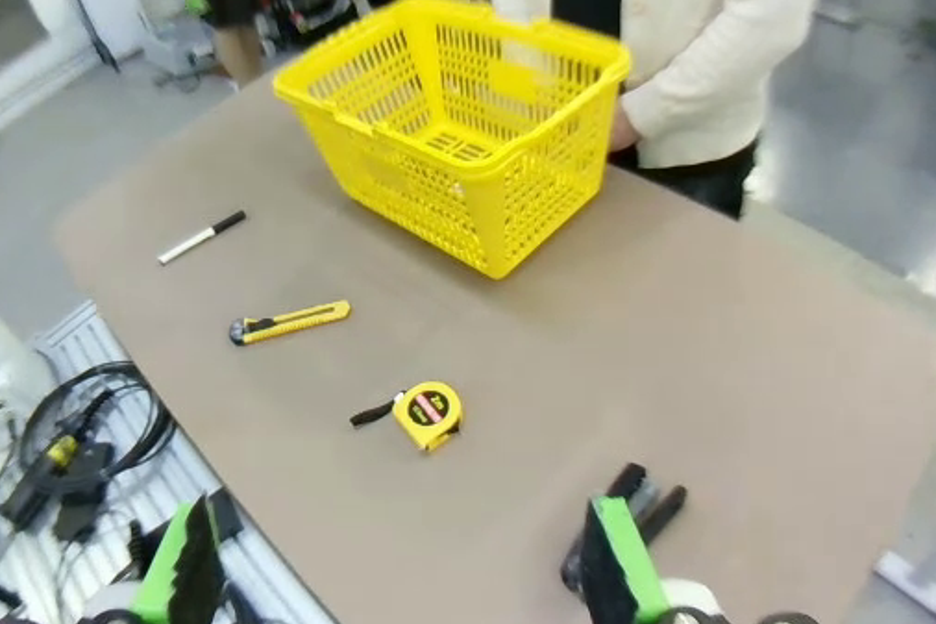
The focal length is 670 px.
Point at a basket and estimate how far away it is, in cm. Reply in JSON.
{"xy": [455, 117], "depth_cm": 91.7}
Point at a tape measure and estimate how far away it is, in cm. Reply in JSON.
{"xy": [426, 410], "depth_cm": 61.8}
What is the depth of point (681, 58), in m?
0.69
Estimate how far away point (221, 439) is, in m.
0.67
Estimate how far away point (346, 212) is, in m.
0.86
